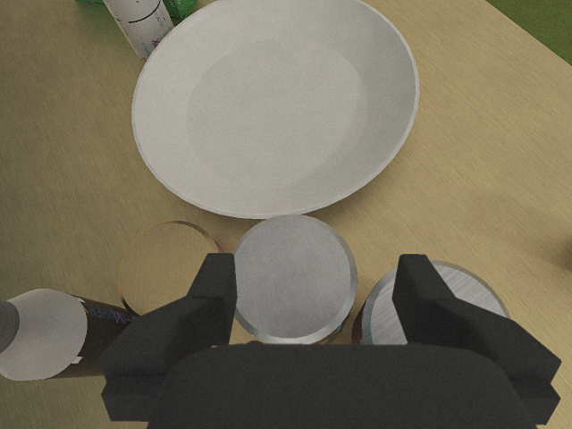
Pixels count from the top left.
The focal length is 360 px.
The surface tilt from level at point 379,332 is 0 deg.
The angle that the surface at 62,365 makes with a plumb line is 0 deg.
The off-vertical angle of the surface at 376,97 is 61 deg.
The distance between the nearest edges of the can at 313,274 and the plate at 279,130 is 1.1 inches.
